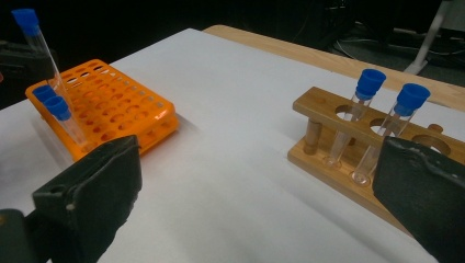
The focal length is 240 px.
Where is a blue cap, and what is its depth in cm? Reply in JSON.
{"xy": [372, 79], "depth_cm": 16.8}
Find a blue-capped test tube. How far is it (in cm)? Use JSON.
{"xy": [414, 94], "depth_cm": 15.6}
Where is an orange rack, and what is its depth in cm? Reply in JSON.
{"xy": [118, 110], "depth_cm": 30.7}
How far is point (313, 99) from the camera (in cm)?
22.1
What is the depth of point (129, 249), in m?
0.224
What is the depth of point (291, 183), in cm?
25.7
